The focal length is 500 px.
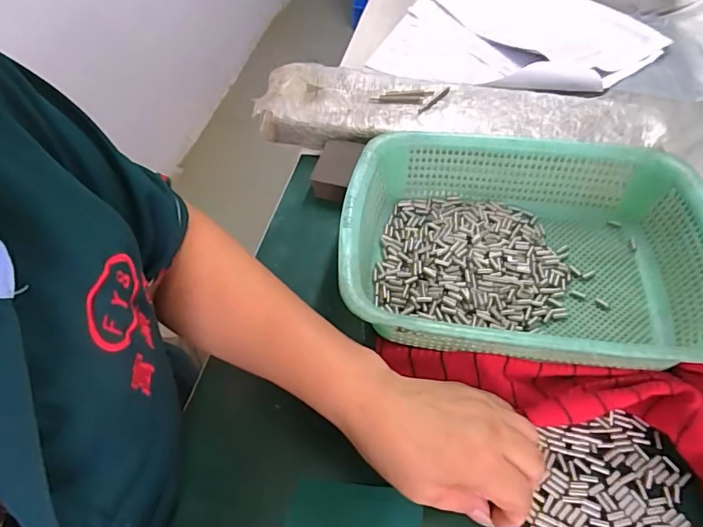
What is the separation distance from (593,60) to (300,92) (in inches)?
16.44

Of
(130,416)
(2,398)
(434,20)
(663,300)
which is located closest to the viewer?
(2,398)

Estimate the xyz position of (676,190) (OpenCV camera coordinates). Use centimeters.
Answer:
(28.3, -6.3, 44.1)

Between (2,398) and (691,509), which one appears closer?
(2,398)

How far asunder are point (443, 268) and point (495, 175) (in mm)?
122

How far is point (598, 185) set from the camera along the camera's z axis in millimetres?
486

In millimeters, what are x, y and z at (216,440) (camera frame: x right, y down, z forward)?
(-101, 132, 370)

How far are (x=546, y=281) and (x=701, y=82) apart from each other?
0.416 meters

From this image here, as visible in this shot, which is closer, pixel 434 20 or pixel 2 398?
pixel 2 398

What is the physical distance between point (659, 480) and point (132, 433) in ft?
1.176

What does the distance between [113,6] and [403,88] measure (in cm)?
147.5

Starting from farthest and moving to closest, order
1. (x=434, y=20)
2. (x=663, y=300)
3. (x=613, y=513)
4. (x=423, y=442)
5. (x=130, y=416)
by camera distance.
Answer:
(x=434, y=20) → (x=663, y=300) → (x=613, y=513) → (x=423, y=442) → (x=130, y=416)

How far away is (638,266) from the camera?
0.465 metres

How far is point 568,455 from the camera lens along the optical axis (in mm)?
373

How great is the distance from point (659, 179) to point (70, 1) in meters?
1.847

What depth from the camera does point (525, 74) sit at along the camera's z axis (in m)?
0.620

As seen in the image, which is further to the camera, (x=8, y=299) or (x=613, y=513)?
(x=613, y=513)

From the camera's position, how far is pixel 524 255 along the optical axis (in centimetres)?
46.9

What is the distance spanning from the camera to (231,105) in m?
1.930

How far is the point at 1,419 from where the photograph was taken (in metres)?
0.170

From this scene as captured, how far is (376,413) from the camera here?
0.316m

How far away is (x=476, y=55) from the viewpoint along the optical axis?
26.88 inches

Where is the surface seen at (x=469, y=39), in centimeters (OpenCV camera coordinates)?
(16.5, -31.5, 70.6)
